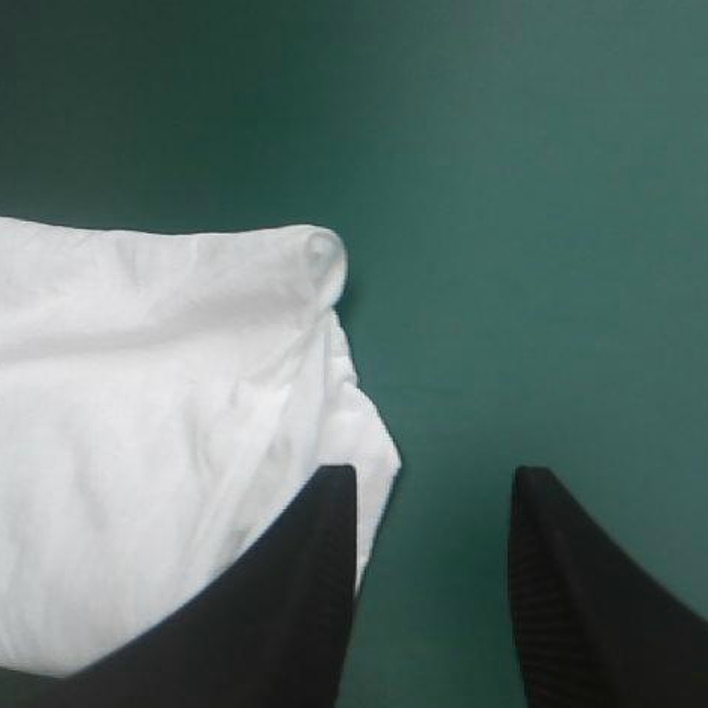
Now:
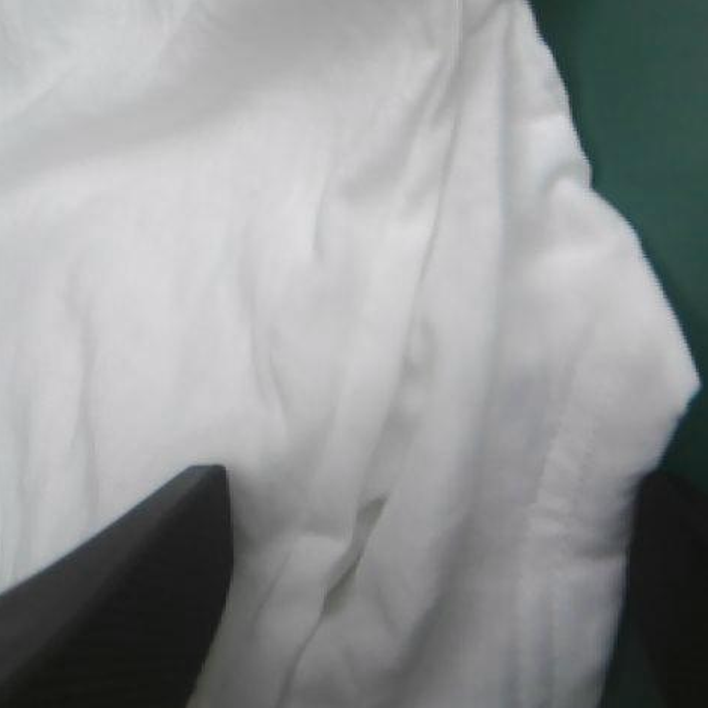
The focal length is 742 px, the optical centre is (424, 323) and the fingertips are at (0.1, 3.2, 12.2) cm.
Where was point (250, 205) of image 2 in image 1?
[191, 386]
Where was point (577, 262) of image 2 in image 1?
[354, 419]
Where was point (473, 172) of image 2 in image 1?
[311, 376]
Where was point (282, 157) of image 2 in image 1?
[215, 368]
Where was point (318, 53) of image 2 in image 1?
[240, 322]
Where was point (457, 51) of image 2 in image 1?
[309, 329]
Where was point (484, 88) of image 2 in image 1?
[317, 343]
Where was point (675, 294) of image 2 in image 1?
[393, 433]
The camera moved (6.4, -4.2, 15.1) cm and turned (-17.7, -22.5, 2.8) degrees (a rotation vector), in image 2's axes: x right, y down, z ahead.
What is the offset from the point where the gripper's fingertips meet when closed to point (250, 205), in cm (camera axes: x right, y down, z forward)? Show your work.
In image 1: (191, 386)
Lens distortion: small
With the camera's turn undone = (191, 386) rotated by (17.7, 22.5, -2.8) degrees = (488, 157)
Shift in x = 488 - 250 = 238 px
Pixels from centre = 488 - 424 = 64 px
Depth = (focal length * move right - pixels from centre * move ahead) / shift = (742 * 6.4 - 64 * 15.1) / 238 = (4748.8 - 966.4) / 238 = 3782.4 / 238 = 15.9 cm
Right of the camera = (x - centre x) * depth / focal length = (250 - 424) * 15.9 / 742 = -3.7 cm
Down from the camera = (y - centre y) * depth / focal length = (205 - 323) * 15.9 / 742 = -2.5 cm
From the fingertips = (right, down, depth) - fingertips = (-3.7, -2.5, 15.9) - (0.1, 3.2, 12.2) = (-3.8, -5.7, 3.7) cm
Between the fingers? no
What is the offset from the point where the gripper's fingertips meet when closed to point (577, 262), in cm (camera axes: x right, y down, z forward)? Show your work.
In image 1: (354, 419)
Lens distortion: small
With the camera's turn undone = (354, 419) rotated by (17.7, 22.5, -2.8) degrees = (655, 180)
Shift in y = 180 - 262 = -82 px
Pixels from centre = 180 - 323 = -143 px
Depth = (focal length * move down - pixels from centre * move ahead) / shift = (742 * (-4.2) - (-143) * 15.1) / (-82) = (-3116.4 - (-2159.3)) / (-82) = -957.1 / (-82) = 11.7 cm
Right of the camera = (x - centre x) * depth / focal length = (577 - 424) * 11.7 / 742 = 2.4 cm
Down from the camera = (y - centre y) * depth / focal length = (262 - 323) * 11.7 / 742 = -1.0 cm
From the fingertips = (right, down, depth) - fingertips = (2.4, -1.0, 11.7) - (0.1, 3.2, 12.2) = (2.3, -4.2, -0.5) cm
Between the fingers? no
